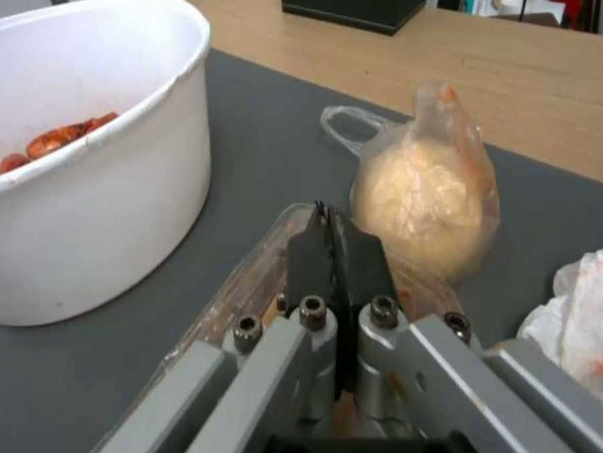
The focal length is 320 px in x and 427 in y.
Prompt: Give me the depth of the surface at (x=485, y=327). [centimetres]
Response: 18.5 cm

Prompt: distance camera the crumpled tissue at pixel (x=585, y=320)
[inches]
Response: 6.5 in

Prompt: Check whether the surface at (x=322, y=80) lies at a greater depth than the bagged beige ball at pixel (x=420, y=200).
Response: Yes

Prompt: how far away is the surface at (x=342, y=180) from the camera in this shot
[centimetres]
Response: 27.3 cm

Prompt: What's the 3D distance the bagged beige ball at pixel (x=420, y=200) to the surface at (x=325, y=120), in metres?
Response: 0.160 m

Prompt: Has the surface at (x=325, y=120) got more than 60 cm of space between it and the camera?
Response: No

